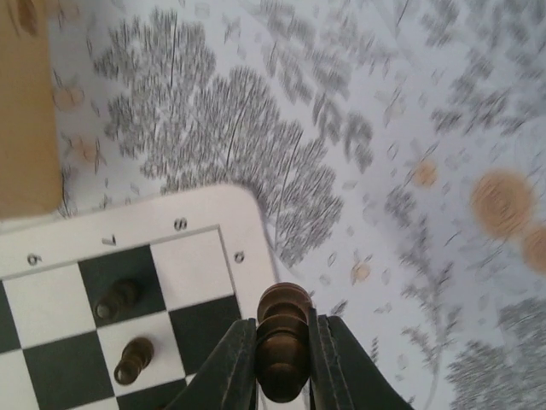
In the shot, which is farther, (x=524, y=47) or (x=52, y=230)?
(x=524, y=47)

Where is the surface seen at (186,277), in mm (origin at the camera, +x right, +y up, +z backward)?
(-46, -38, -194)

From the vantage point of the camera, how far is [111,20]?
0.188 meters

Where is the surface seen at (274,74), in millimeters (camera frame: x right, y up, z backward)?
(1, 70, -197)

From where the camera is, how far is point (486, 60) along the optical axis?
20.9cm

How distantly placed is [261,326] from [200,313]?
111 millimetres

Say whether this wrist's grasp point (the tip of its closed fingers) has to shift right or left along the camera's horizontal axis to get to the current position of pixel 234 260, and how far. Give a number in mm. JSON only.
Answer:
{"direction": "left", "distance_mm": 25}

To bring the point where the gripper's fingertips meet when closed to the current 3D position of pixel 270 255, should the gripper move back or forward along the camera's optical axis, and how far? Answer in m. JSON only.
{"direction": "forward", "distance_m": 0.104}

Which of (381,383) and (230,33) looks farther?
(230,33)

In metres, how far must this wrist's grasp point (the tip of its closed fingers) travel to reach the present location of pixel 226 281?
0.106

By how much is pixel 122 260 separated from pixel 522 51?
256 mm

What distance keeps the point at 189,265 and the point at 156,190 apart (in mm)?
43

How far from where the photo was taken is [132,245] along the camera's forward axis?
191mm

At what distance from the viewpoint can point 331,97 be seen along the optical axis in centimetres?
20.1

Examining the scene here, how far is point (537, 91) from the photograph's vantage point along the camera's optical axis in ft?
0.699

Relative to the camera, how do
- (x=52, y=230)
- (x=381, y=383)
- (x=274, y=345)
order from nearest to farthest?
(x=381, y=383) < (x=274, y=345) < (x=52, y=230)

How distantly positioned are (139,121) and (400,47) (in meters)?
0.149

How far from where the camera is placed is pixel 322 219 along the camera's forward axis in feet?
0.662

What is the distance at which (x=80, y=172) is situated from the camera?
0.189 m

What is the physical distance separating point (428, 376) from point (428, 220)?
0.300 feet

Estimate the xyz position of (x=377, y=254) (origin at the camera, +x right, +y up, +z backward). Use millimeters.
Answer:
(59, -28, -206)

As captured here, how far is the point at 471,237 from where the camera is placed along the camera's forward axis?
0.211 metres

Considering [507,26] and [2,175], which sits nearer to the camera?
[2,175]

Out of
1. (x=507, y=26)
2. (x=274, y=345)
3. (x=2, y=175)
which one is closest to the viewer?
(x=274, y=345)

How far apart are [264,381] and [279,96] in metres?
0.152

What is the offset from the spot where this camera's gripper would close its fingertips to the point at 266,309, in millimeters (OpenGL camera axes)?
(-6, 5, -9)

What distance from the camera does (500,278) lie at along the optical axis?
0.700ft
